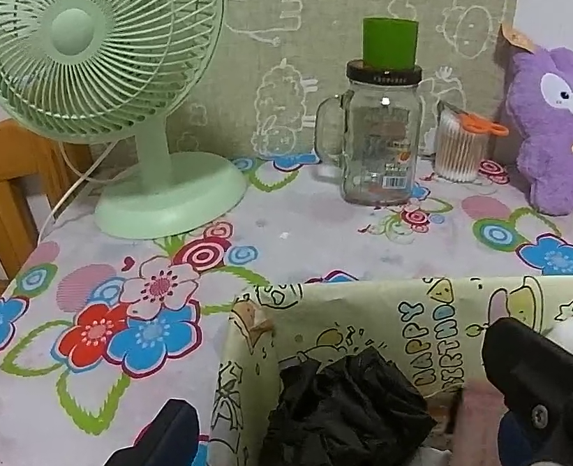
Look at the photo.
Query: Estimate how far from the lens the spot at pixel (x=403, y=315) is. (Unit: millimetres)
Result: About 181 mm.
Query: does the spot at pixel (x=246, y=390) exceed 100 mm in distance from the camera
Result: Yes.
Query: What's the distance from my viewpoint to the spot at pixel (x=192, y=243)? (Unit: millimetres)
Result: About 397 mm.
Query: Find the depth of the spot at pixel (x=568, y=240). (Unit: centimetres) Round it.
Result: About 37 cm.
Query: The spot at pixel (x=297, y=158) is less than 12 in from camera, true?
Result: No.
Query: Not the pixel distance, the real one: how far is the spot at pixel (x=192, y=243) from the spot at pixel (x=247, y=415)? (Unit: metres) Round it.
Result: About 0.27 m.
